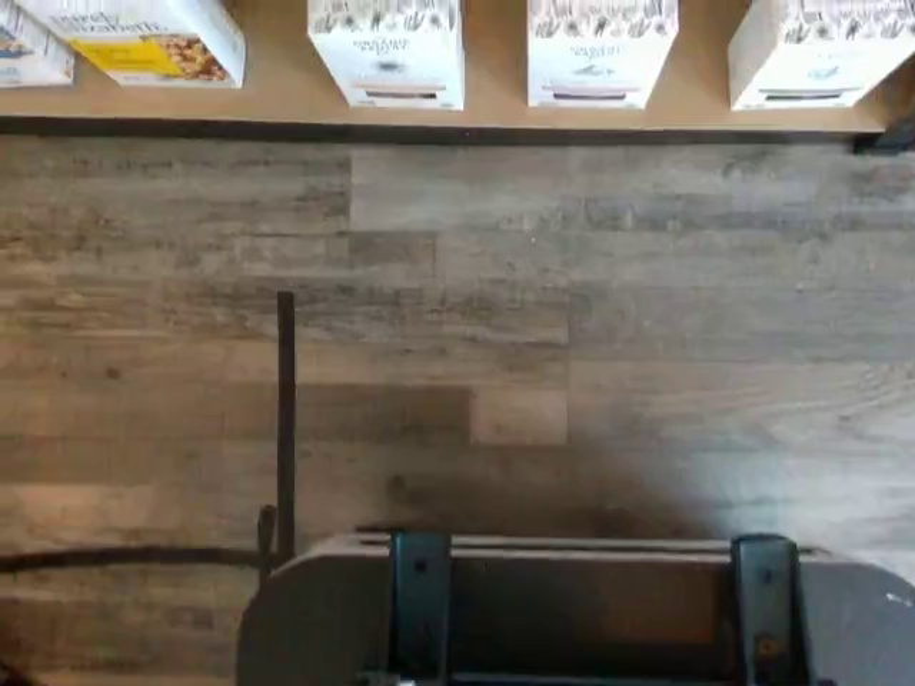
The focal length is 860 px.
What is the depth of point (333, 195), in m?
0.972
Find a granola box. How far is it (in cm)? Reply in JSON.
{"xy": [598, 53], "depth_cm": 73.7}
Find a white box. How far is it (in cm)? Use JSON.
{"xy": [392, 53], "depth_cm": 75.6}
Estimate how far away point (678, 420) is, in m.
0.933
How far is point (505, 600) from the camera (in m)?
0.626
